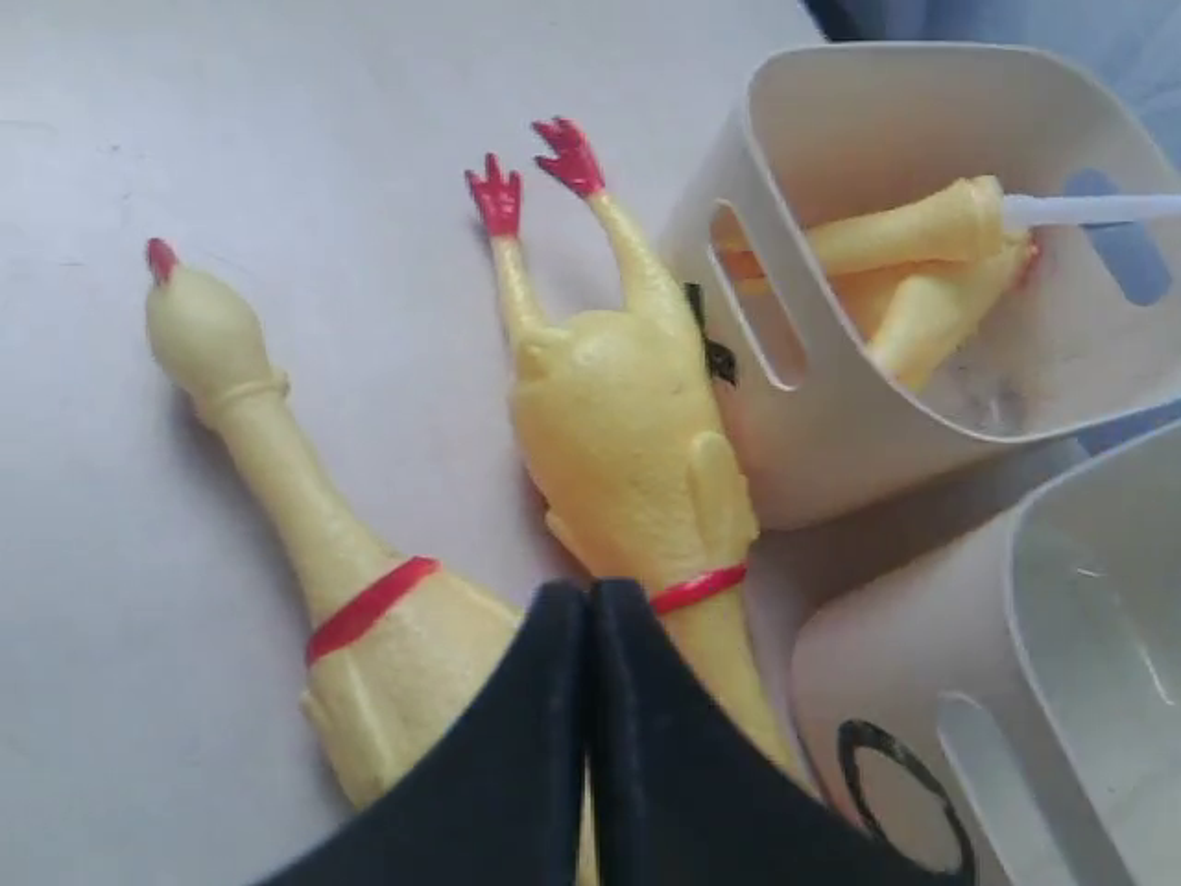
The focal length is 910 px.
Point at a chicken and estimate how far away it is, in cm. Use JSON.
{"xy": [630, 456], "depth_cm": 33.9}
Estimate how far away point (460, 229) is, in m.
0.447
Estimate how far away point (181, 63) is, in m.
0.432
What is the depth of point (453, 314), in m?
0.422
